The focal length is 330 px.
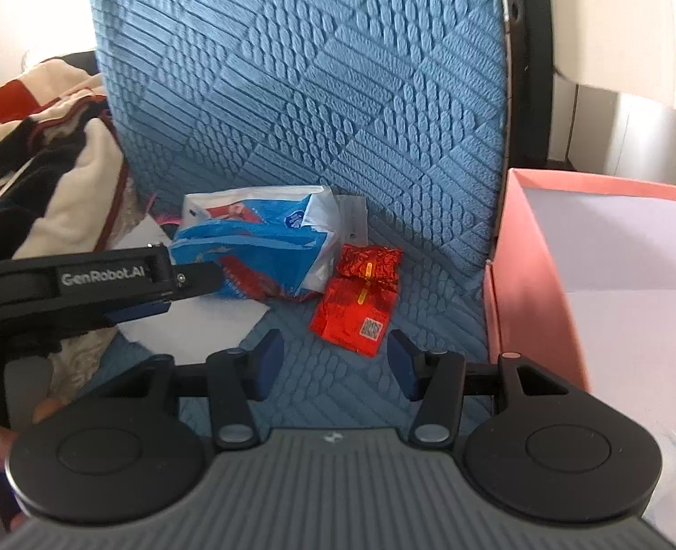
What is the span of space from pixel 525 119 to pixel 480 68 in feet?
0.165

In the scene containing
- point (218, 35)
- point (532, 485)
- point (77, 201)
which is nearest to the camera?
point (532, 485)

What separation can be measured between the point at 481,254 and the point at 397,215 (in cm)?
8.0

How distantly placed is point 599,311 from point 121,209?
18.04 inches

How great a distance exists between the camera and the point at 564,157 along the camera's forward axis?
912 millimetres

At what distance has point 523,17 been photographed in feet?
0.475

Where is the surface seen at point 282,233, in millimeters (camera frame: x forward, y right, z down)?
(249, -42, -31)

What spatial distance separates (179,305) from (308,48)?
0.232m

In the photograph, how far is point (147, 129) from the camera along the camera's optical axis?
27.3 cm

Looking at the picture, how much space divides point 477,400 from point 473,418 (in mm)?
11

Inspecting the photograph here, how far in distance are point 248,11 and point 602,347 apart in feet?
1.215

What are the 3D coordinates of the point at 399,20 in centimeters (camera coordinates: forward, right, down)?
(17.5, 4.2, -17.1)

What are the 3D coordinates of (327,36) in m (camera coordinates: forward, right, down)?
(0.198, -0.008, -0.172)

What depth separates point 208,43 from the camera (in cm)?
21.2

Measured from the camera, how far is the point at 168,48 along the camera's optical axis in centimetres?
21.6

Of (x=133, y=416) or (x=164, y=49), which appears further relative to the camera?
(x=164, y=49)

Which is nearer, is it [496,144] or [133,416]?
[133,416]

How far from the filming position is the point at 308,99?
0.800ft

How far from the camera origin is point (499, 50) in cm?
16.6

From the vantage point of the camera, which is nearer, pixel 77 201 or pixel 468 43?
pixel 468 43

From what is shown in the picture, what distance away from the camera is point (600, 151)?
694mm

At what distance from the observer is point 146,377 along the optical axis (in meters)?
0.077

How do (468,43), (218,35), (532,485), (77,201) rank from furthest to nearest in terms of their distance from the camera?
(77,201) → (218,35) → (468,43) → (532,485)
